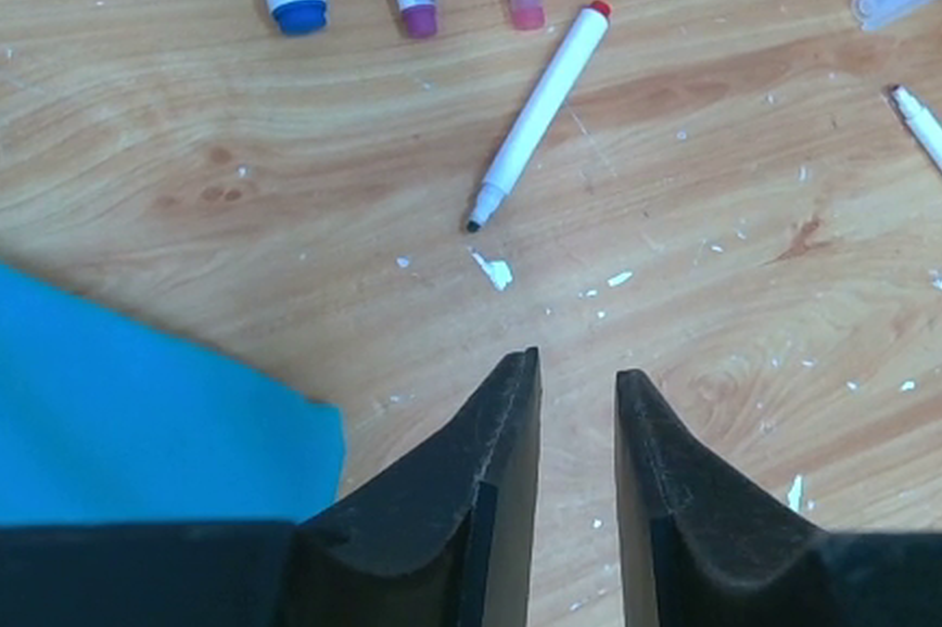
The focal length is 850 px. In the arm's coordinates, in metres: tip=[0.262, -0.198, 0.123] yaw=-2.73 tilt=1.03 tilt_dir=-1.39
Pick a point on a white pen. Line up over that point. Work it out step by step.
White pen: at (587, 35)
Going straight down, the gripper lands at: (439, 372)
Gap right in the picture ≈ 0.040 m
Gap up in the picture ≈ 0.106 m
Picture right, in the arm's axes = (cos(yaw), sin(yaw)) = (cos(-2.73), sin(-2.73)) = (-0.916, -0.400)
Picture up, in the arm's axes = (-sin(yaw), cos(yaw)) = (0.400, -0.916)
Move = gap right × picture right + gap up × picture up = 0.040 × (-0.916, -0.400) + 0.106 × (0.400, -0.916) = (0.006, -0.113) m
Goal = tip + move = (0.262, -0.198) + (0.006, -0.113) = (0.268, -0.311) m
Length of the move = √(0.006² + (-0.113)²) = 0.113 m
Lined up to begin with (within 0.02 m)? 0.113 ≥ 0.02, so no
